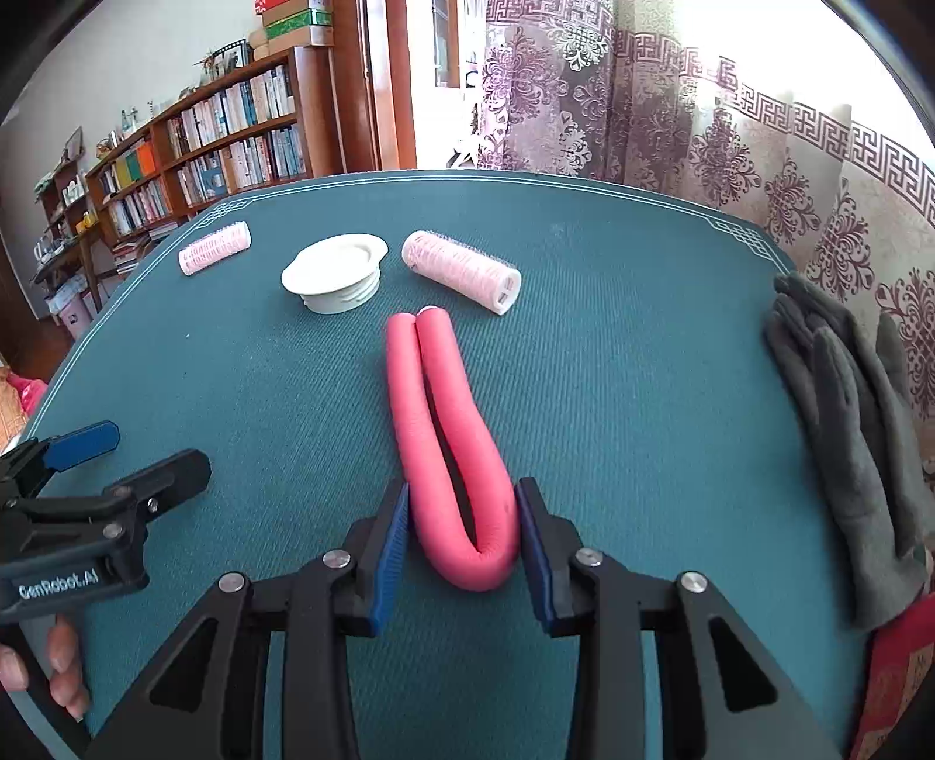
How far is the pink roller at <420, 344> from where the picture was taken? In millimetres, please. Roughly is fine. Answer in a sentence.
The camera is separated from the pink roller at <420, 344> by 151 mm.
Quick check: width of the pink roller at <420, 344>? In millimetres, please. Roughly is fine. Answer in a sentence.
A grasp on the pink roller at <420, 344> requires a jaw opening of about 32 mm.
